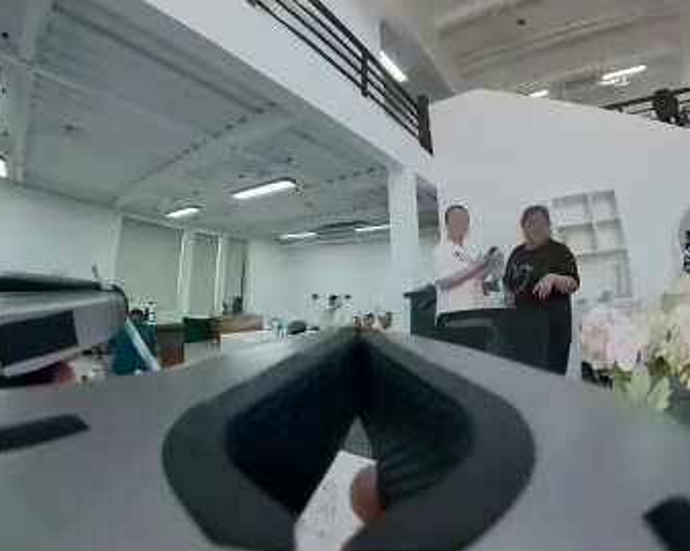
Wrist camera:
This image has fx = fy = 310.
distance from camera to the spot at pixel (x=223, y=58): 150.4 centimeters.
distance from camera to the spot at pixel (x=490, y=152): 357.9 centimeters.
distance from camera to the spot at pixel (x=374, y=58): 314.3 centimeters.
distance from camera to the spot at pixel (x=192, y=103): 239.5 centimeters.
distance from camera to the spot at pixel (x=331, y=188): 477.3 centimeters.
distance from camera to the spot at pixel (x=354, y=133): 252.2 centimeters.
